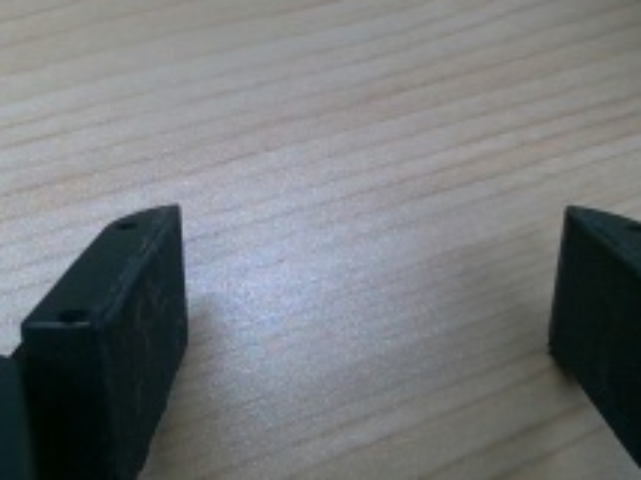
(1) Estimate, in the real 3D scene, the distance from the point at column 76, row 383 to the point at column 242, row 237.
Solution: 54 mm
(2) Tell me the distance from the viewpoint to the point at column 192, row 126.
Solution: 126 mm
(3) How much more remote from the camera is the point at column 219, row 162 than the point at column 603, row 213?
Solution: 35 mm
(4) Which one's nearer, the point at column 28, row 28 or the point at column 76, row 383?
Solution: the point at column 76, row 383
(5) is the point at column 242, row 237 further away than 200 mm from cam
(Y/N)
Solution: N
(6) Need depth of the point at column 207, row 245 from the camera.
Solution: 114 mm
